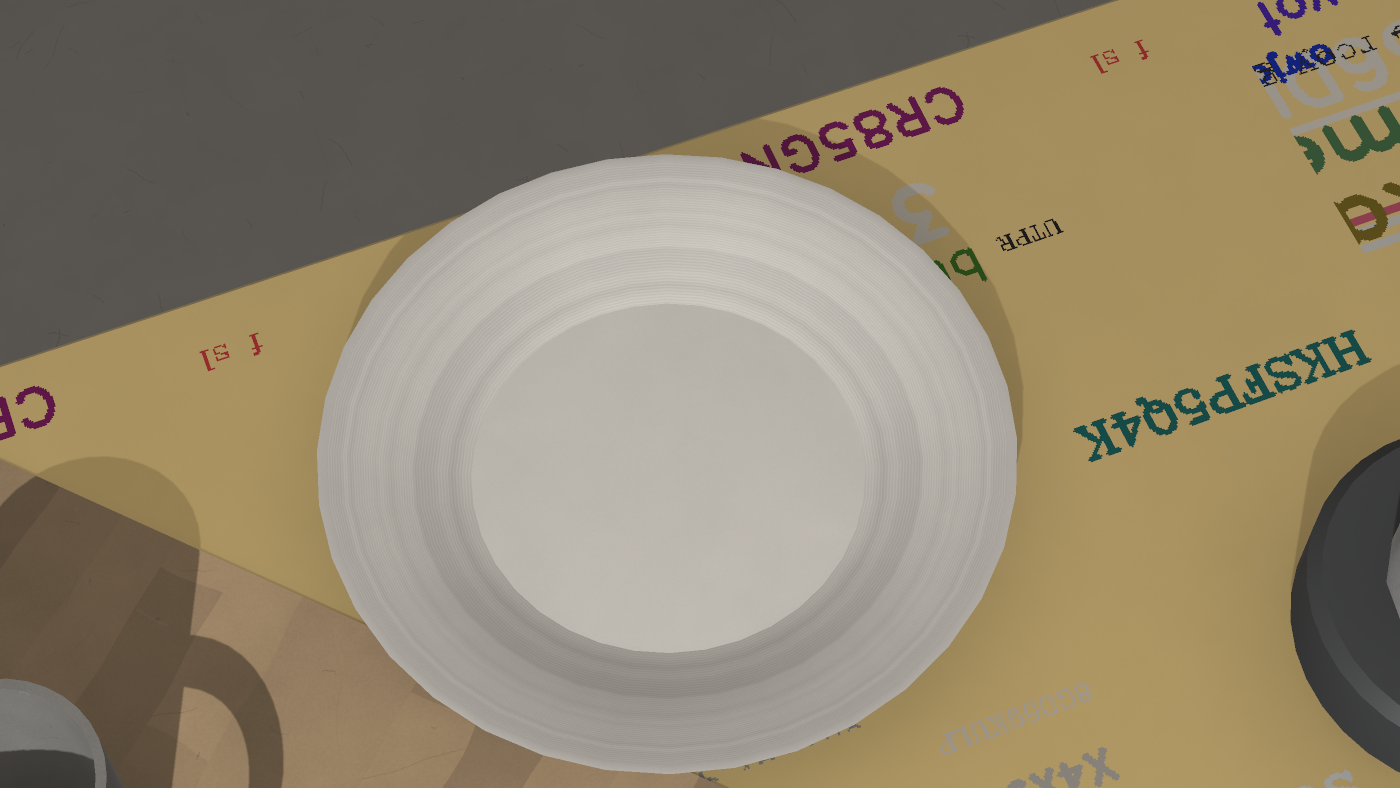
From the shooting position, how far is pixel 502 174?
1957 mm

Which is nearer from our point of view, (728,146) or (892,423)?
(892,423)

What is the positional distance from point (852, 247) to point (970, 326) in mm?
50

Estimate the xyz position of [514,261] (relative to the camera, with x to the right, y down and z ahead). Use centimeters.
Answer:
(-6.1, -4.4, 90.4)

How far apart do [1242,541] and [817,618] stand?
0.454 feet

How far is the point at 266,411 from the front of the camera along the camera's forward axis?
89.4 cm

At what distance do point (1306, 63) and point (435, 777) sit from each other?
0.393 metres

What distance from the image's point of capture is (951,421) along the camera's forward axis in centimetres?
87.2

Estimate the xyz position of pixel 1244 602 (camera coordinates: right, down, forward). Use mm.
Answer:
(170, 65, 858)

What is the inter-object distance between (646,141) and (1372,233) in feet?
3.564

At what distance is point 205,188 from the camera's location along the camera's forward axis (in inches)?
76.88

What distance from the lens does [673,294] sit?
908 millimetres

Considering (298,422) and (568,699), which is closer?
(568,699)

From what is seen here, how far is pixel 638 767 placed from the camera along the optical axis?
80.8cm

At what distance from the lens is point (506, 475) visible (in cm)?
87.7

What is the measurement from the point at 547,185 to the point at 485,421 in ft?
0.273

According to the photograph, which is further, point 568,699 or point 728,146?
point 728,146

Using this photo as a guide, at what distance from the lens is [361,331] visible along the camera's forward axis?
88.2 cm

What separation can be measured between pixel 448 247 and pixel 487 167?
1069mm

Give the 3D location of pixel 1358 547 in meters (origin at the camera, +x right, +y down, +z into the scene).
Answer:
(0.198, 0.046, 0.828)

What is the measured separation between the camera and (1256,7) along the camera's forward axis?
3.182 feet
